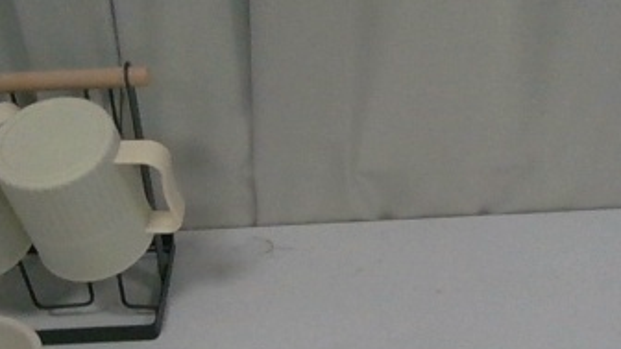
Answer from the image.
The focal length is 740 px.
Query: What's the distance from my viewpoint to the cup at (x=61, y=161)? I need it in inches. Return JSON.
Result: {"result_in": 16.6}
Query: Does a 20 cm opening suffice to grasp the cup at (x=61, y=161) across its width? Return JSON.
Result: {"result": true}
